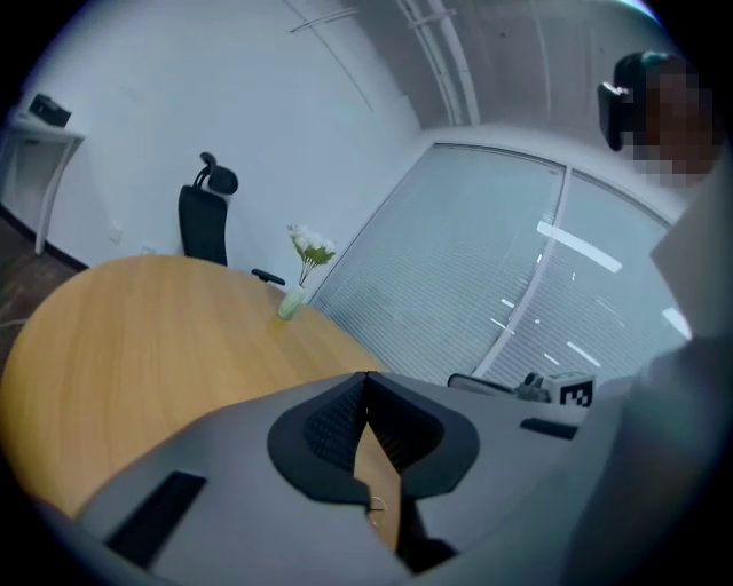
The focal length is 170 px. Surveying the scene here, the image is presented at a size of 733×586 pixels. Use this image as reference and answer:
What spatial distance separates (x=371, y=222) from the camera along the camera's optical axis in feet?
4.125

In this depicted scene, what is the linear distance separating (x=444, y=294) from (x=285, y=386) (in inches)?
29.93

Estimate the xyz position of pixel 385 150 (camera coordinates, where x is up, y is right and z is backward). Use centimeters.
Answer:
(124.3, 17.4, -129.9)

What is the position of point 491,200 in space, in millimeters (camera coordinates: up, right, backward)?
(519, 740, -819)

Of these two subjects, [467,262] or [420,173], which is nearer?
[467,262]

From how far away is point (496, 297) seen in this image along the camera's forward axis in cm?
67.0

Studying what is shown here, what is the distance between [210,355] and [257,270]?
3.370ft

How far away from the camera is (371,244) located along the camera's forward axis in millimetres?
1173

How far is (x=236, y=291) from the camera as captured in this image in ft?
1.551

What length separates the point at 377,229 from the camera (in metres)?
1.198

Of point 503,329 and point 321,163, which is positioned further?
point 321,163

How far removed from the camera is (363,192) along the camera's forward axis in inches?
54.71

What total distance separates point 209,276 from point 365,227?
106.5 cm

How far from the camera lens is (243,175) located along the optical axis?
82.7 centimetres

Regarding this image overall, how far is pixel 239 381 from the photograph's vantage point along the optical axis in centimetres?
23.8

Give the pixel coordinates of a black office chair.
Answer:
(206,223)

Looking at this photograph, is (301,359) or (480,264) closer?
(301,359)

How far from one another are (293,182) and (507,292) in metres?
1.425
